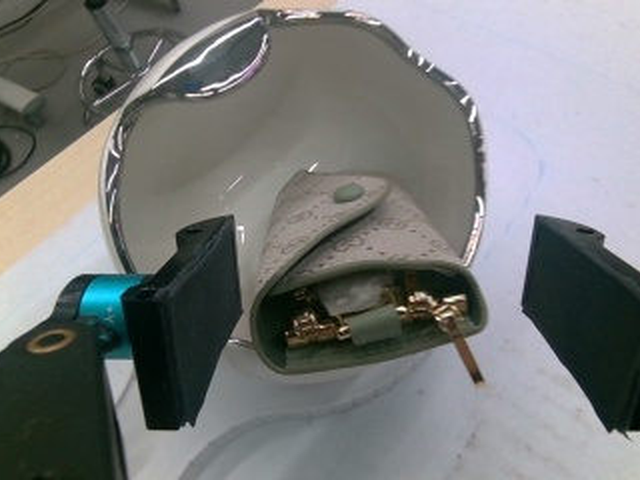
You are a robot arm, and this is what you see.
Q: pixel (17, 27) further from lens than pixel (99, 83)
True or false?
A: true
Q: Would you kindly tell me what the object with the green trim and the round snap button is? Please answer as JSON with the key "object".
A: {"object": "key pouch"}
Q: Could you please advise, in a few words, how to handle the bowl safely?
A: Lift it gently, keeping it level.
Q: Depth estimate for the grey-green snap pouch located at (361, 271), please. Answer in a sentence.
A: Along the camera's viewing axis, the grey-green snap pouch located at (361, 271) is 0.113 meters out.
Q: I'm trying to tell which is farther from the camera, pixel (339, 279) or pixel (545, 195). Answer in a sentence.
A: When pixel (339, 279) and pixel (545, 195) are compared by camera distance, the farther is pixel (545, 195).
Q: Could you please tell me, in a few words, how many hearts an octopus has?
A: Three hearts.
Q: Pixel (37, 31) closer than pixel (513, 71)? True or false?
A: false
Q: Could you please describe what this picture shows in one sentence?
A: A gripper's two black jaws are open around a patterned key pouch with gold-coloured metal hardware, which rests in a white bowl with a shiny silver rim.
